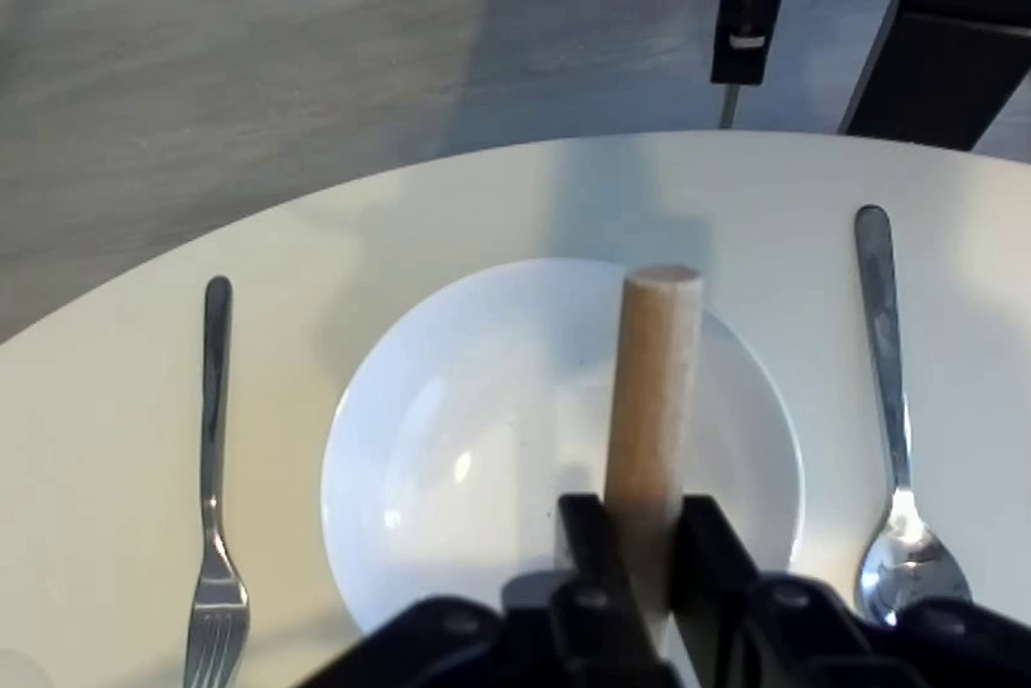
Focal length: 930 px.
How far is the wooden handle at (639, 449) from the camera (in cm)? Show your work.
True size: about 1.2 cm
Edge pixels: (609, 447), (682, 454)
Apparent size = sqrt((682 - 609)^2 + (454 - 447)^2) = 73 px
Distance from the camera = focal length * true size / apparent size = 930 * 1.2 / 73 = 15.3 cm
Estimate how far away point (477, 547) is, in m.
0.381
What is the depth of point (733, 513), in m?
0.362
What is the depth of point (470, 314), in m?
0.365
